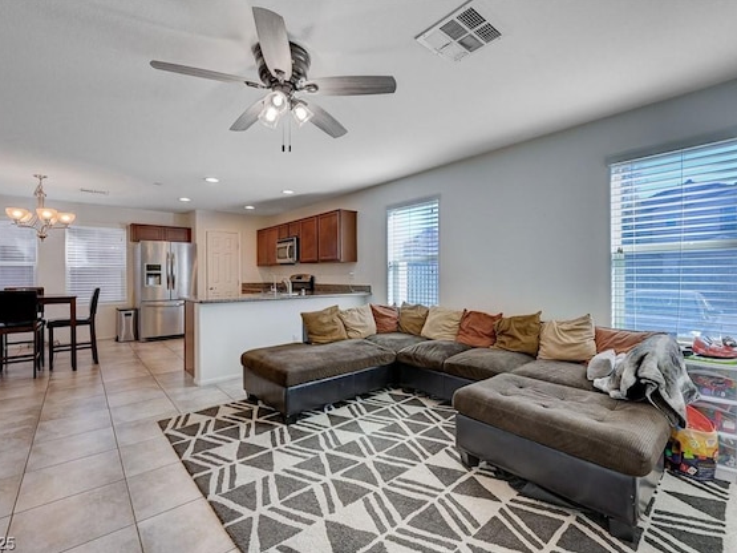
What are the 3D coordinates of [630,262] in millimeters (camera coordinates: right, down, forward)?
(2202, -116, 2941)

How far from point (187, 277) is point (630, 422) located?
7199 mm

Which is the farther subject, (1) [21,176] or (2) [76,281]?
(2) [76,281]

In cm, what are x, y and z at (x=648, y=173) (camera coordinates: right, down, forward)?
(228, -84, 284)

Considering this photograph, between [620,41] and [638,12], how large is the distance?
226 mm

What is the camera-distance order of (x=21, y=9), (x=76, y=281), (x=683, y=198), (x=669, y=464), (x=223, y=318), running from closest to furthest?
(x=21, y=9) → (x=669, y=464) → (x=683, y=198) → (x=223, y=318) → (x=76, y=281)

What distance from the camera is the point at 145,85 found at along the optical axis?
235cm

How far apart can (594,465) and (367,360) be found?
1970mm

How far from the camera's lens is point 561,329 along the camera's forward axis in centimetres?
303

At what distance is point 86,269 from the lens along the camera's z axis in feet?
20.7

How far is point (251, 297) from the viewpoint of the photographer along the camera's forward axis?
425 centimetres

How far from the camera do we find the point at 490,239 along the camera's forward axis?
12.7ft

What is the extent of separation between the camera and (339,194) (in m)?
5.82

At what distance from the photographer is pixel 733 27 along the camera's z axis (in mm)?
1912

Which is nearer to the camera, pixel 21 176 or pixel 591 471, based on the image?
pixel 591 471

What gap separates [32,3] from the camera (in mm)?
1620

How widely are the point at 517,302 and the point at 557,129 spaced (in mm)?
1703

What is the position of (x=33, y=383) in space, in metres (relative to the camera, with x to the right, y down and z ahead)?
(-3.77, 1.21, 3.85)

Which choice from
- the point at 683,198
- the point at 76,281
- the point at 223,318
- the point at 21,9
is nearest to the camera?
the point at 21,9

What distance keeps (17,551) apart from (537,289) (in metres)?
3.96

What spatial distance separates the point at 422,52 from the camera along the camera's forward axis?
2.06 m

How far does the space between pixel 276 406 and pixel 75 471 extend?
52.0 inches
